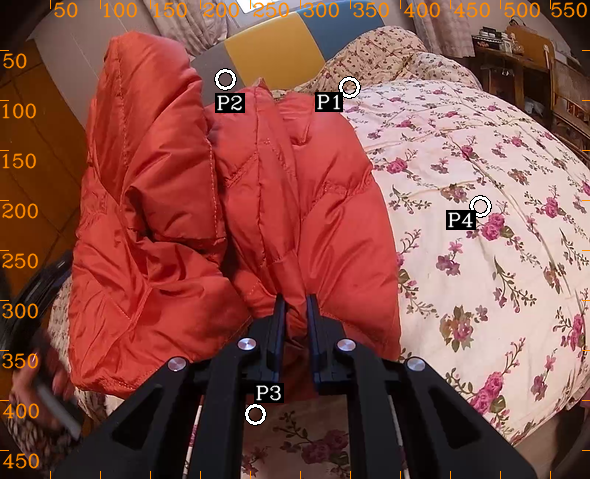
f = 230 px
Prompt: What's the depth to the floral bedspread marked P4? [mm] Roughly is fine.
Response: Depth: 145 millimetres.

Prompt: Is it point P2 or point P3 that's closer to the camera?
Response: Point P3 is nearer the lens.

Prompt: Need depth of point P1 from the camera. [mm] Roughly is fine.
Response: Looks like 798 millimetres.

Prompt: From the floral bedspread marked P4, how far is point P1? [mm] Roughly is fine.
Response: roughly 941 millimetres

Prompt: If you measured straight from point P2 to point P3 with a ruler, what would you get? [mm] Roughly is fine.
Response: Close to 1155 millimetres.

